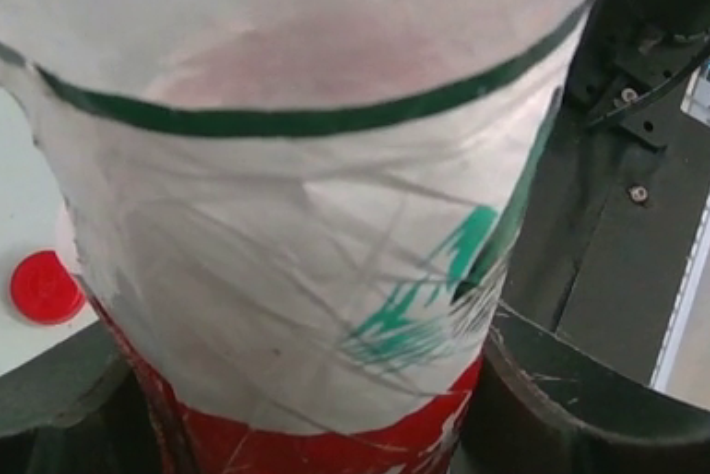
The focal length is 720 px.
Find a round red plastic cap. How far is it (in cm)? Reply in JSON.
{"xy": [45, 292], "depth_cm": 31.2}
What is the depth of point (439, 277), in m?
0.070
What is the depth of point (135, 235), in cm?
6.7
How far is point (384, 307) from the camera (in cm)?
6.9
